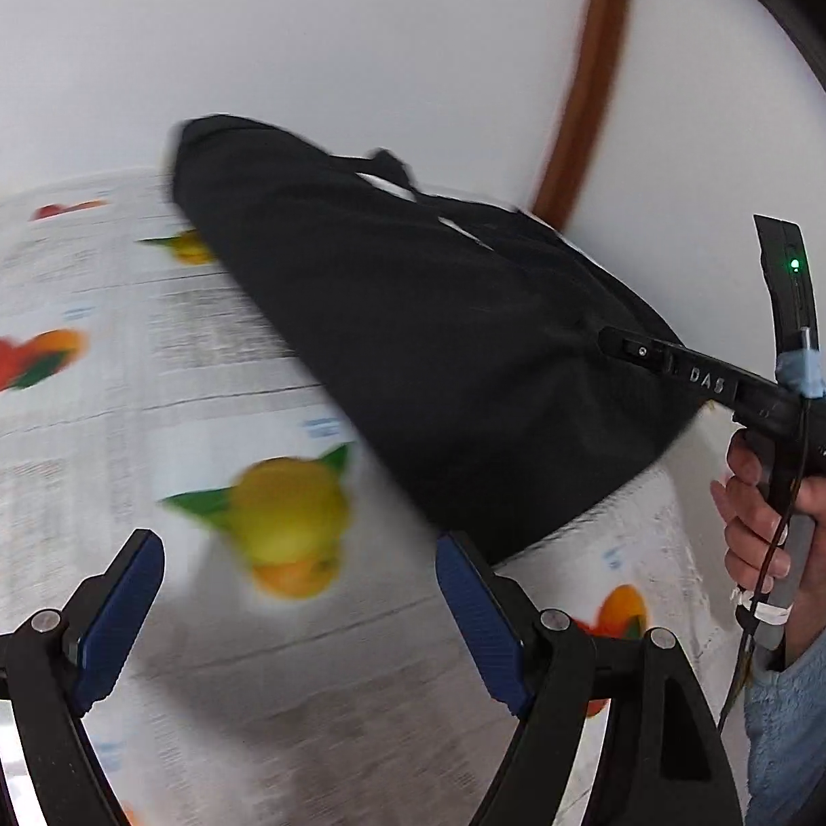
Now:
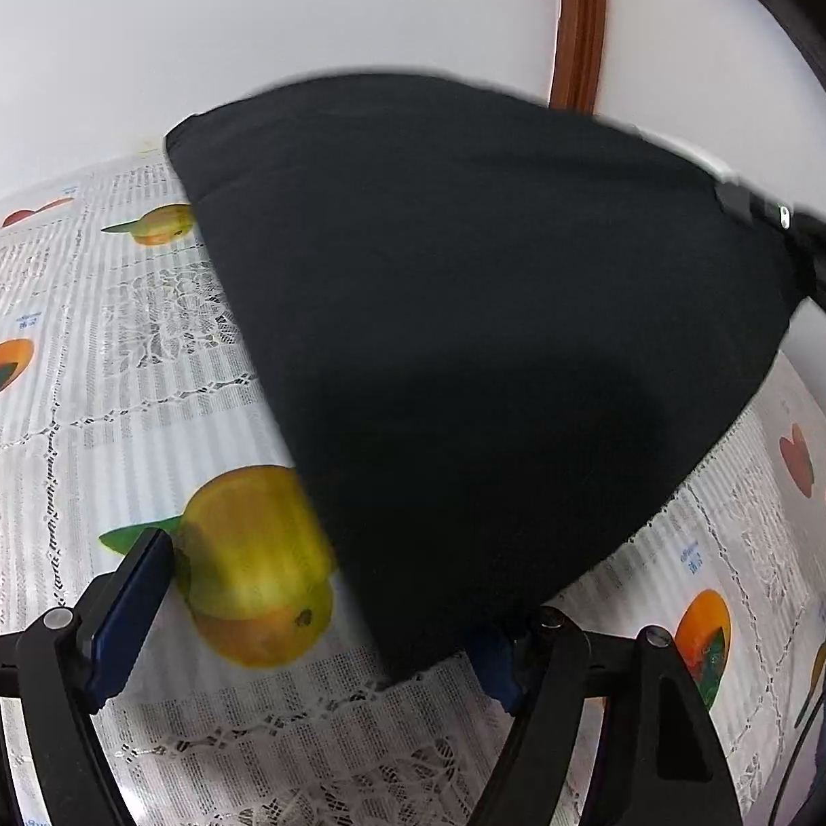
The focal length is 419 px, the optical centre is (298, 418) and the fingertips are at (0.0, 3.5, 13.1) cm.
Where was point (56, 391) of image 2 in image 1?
[114, 380]
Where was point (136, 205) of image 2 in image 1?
[174, 221]
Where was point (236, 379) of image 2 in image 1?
[283, 384]
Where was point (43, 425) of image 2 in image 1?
[101, 408]
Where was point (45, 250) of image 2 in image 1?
[89, 249]
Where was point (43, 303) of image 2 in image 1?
[93, 299]
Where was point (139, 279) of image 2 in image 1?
[186, 293]
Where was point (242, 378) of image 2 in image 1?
[283, 388]
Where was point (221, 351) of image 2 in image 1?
[267, 362]
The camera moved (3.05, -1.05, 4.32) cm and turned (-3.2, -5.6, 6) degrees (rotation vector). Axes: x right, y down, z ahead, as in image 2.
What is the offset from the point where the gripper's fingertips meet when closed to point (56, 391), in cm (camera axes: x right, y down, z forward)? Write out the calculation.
Match in image 1: (114, 380)
Lens distortion: too large to triangulate
Depth by eye ≈ 15.4 cm
Right of the camera ≈ -10.1 cm
Down from the camera ≈ -1.1 cm
Offset = (right, down, depth) - fingertips = (-10.1, -1.1, 15.4) - (0.0, 3.5, 13.1) = (-10.1, -4.6, 2.3) cm
Would the fingertips close on that exact spot? no
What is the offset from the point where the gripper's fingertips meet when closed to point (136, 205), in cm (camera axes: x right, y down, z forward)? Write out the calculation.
Match in image 1: (174, 221)
Lens distortion: too large to triangulate
Depth by eye ≈ 27.1 cm
Right of the camera ≈ -12.2 cm
Down from the camera ≈ -16.1 cm
Offset = (right, down, depth) - fingertips = (-12.2, -16.1, 27.1) - (0.0, 3.5, 13.1) = (-12.2, -19.6, 14.0) cm
Would the fingertips close on that exact spot? no
